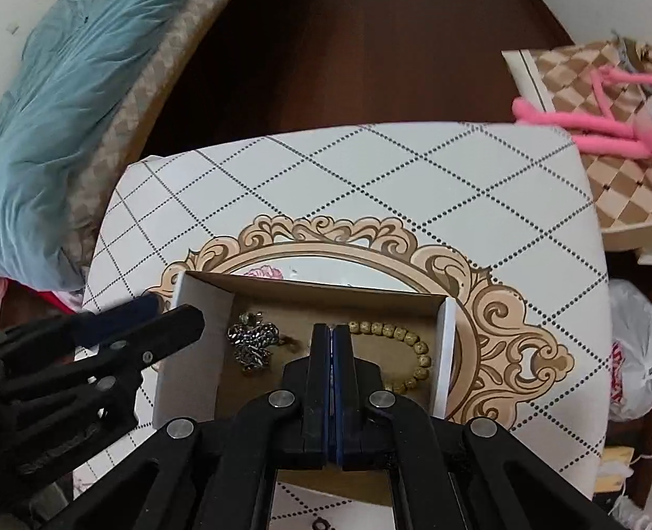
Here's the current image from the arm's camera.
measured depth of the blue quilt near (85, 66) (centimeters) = 38.8
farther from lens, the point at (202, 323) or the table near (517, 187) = table near (517, 187)
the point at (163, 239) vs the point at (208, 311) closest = point at (208, 311)
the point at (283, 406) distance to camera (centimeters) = 7.9
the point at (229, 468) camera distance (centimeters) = 5.6
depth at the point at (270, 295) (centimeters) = 24.0
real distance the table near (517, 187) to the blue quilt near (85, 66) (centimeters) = 69.2
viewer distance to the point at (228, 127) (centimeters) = 98.6
